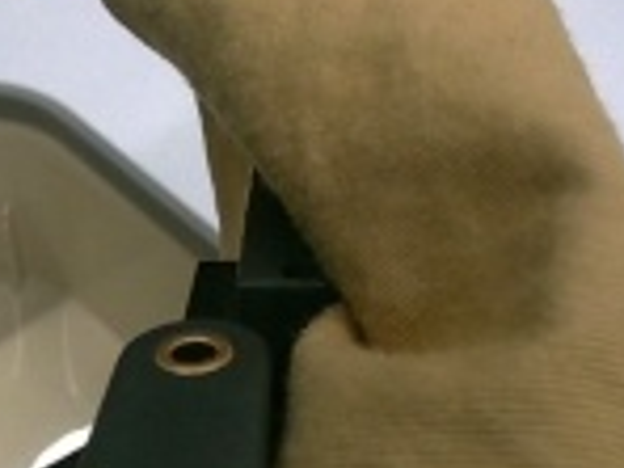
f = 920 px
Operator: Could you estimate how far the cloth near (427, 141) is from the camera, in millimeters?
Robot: 79mm
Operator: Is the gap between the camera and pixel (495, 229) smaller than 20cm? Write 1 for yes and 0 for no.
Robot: 1
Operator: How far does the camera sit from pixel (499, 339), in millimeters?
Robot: 72mm
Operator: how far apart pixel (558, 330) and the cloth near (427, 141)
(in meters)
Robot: 0.020m
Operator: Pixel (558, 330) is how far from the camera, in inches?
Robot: 2.7in
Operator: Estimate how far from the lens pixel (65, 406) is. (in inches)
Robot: 12.1in
